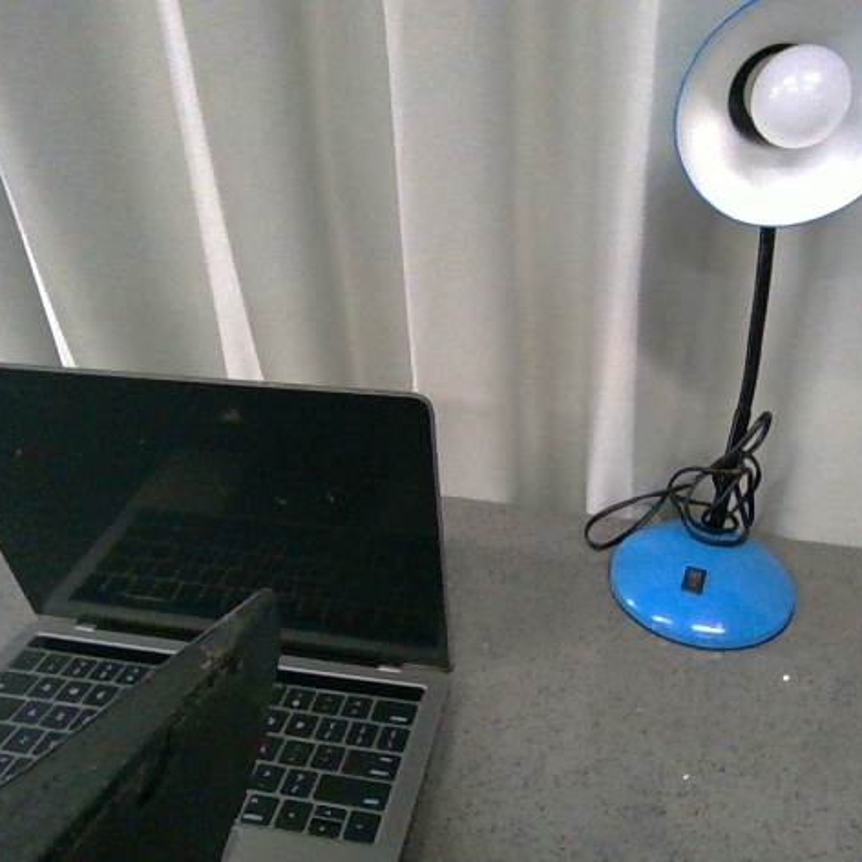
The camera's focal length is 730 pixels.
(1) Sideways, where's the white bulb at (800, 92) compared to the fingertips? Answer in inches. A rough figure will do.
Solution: Maybe 5 inches to the right.
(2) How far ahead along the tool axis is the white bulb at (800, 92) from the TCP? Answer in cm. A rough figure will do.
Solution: It's 32 centimeters.
